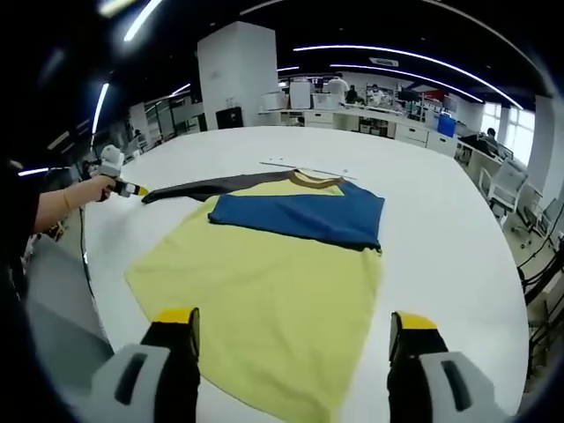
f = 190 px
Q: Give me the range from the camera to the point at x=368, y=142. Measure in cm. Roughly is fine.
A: 71 centimetres.
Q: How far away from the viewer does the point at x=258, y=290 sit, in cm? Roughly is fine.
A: The depth is 21 centimetres.
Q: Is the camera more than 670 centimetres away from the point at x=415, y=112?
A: no
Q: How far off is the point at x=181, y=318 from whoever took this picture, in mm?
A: 78 millimetres from the camera.
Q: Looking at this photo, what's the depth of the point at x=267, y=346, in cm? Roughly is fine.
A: The depth is 16 centimetres.
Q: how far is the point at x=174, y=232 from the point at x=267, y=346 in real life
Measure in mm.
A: Around 274 millimetres, point to point.
